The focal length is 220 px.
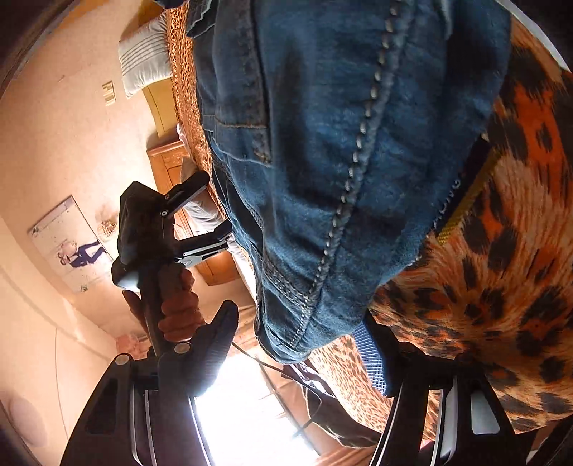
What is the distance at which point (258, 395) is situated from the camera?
7.636 ft

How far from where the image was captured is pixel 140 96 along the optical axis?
1.104 meters

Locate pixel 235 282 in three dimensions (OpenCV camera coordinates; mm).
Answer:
(-818, 537, 3159)

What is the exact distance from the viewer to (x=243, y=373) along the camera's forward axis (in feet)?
8.240

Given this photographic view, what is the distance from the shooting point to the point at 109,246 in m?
1.826

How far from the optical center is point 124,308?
2.438m

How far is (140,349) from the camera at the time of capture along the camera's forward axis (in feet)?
8.457

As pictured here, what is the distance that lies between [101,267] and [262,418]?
2.676 m

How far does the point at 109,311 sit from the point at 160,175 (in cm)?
229.6

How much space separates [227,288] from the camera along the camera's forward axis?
3.086m

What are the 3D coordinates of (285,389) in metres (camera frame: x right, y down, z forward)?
(-0.061, 1.793, 2.345)

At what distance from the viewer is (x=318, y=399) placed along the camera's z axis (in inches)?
31.31

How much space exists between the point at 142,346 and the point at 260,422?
211.9cm

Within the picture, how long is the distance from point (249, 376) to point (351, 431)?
7.251ft

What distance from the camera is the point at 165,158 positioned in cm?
153.8

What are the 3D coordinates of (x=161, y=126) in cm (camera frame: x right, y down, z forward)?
(-105.7, -97.7, 138.7)
